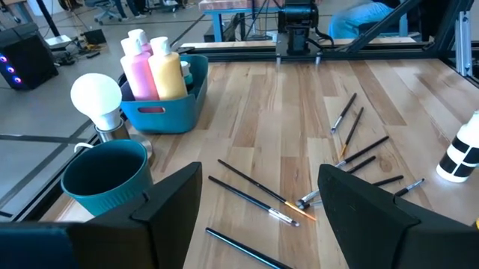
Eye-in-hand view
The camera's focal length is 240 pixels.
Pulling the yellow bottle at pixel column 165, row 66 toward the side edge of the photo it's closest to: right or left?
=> Left.
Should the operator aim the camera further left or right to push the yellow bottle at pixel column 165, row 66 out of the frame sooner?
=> Right.
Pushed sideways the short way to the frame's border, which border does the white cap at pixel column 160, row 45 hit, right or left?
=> Left.
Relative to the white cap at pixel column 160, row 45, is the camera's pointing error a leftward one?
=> No.
